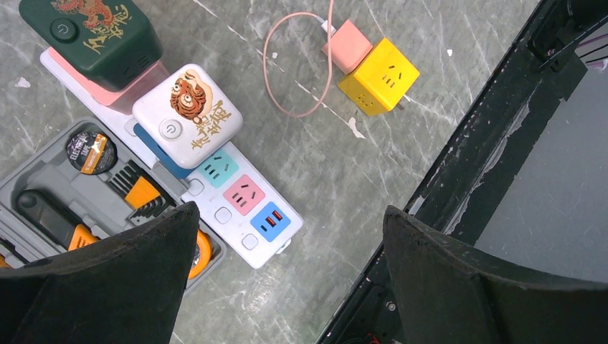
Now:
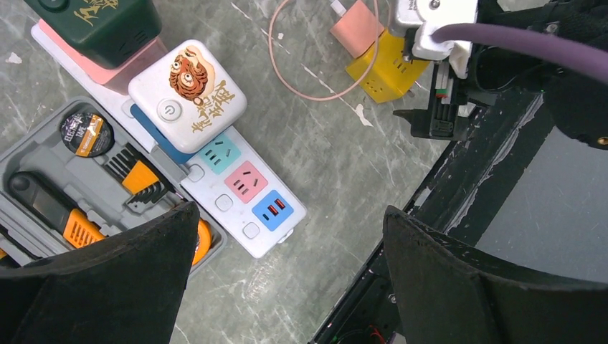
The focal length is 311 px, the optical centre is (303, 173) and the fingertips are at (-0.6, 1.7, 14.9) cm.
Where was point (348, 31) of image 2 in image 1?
[338, 49]
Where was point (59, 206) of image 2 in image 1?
[64, 222]
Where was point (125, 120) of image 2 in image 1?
[128, 138]
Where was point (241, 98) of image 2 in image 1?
[237, 116]
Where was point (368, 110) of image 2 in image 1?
[361, 122]
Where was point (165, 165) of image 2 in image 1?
[166, 180]
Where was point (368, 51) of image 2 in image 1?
[358, 67]
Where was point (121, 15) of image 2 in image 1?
[126, 43]
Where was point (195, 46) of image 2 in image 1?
[194, 70]
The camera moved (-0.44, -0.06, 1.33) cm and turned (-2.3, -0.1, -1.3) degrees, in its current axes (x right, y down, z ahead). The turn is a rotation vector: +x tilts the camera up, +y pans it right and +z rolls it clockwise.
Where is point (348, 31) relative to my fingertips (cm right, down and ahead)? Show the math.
Same point in image 1: (338, 49)
Lens distortion: small
Corrected for the turn = (338, 49) rotated by (2.3, 0.1, 1.3) degrees = (342, 35)
Disparity in x = 342 - 348 = -6 px, too small to triangulate
Estimated depth ≈ 32.0 cm
Right of the camera = (x - centre x) * depth / focal length = (348 - 303) * 32.0 / 311 = 4.6 cm
Down from the camera = (y - centre y) * depth / focal length = (31 - 173) * 32.0 / 311 = -14.6 cm
Offset = (right, down, depth) - fingertips = (4.6, -14.6, 32.0) - (-0.6, 1.7, 14.9) = (5.2, -16.3, 17.1) cm
Between the fingers? no
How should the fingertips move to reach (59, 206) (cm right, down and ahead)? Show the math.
Same point in image 1: (64, 222)
Lens distortion: small
Corrected for the turn = (64, 222) rotated by (2.3, 0.1, 1.3) degrees = (65, 204)
Disparity in x = 65 - 59 = 6 px, too small to triangulate
Estimated depth ≈ 29.3 cm
Right of the camera ≈ -23.4 cm
Down from the camera ≈ 3.1 cm
Offset = (right, down, depth) - fingertips = (-23.4, 3.1, 29.3) - (-0.6, 1.7, 14.9) = (-22.8, 1.4, 14.4) cm
Between the fingers? no
